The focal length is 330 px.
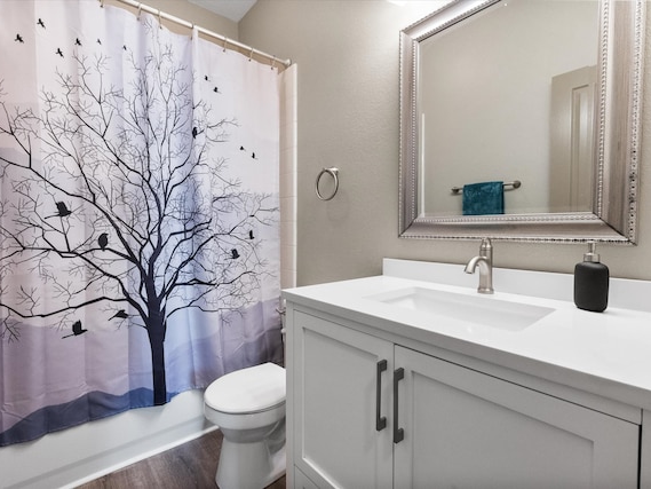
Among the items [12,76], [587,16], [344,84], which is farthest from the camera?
[344,84]

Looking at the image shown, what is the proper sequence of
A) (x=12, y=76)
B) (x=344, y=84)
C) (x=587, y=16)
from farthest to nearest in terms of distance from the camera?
1. (x=344, y=84)
2. (x=12, y=76)
3. (x=587, y=16)

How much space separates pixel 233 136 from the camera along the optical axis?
178 centimetres

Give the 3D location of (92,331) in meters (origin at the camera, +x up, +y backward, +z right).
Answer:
(-0.38, -1.43, -1.02)

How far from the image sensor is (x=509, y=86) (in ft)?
3.64

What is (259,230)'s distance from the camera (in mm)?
1903

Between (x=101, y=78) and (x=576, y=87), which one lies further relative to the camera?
(x=101, y=78)

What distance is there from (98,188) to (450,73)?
1512 millimetres

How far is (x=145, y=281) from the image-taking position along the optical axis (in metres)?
1.56

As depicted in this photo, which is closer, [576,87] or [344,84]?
[576,87]

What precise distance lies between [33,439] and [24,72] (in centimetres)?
146

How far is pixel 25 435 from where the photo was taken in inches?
51.5

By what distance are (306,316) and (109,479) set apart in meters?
1.35

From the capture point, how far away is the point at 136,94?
4.92 ft

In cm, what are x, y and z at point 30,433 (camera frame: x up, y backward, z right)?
(-77, -132, -120)

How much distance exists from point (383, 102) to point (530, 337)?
3.77 ft

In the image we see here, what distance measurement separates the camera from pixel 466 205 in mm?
1231

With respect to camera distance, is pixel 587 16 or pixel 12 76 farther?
pixel 12 76

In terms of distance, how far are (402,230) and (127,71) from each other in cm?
141

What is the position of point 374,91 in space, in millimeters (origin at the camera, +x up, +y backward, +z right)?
(688, -1498, 219)

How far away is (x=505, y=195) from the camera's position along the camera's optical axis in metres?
1.13

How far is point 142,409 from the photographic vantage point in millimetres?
1635

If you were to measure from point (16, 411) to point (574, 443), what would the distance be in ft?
5.95
